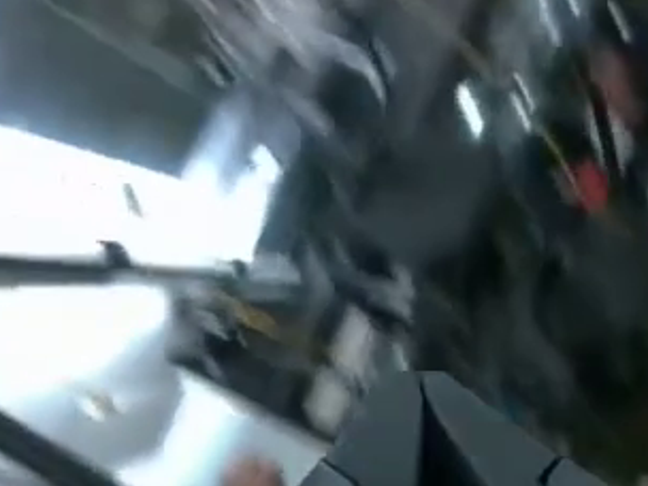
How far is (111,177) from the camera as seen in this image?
274.9cm

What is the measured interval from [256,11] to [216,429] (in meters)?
1.62

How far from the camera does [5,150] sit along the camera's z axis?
95.76 inches

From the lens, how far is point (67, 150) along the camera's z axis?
2630 millimetres

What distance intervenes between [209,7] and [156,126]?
52.5cm

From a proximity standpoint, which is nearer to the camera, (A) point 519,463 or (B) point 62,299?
(A) point 519,463

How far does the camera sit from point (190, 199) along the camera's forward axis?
305.9cm

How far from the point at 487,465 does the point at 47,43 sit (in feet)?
9.04

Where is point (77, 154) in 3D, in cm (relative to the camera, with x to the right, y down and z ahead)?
(-90.4, -32.2, 264.8)

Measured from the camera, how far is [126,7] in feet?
8.75

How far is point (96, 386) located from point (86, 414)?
4.46 inches

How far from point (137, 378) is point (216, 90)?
1214 mm

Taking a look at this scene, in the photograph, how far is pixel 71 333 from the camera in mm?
2767

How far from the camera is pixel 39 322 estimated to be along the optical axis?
272.7 cm

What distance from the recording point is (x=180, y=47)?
279.9 centimetres

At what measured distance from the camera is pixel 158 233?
9.934 ft

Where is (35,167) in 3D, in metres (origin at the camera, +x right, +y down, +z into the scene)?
(-1.010, -0.261, 2.520)

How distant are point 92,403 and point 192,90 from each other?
132.2 centimetres

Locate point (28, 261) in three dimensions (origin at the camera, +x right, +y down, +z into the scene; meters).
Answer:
(-0.946, 0.062, 2.289)
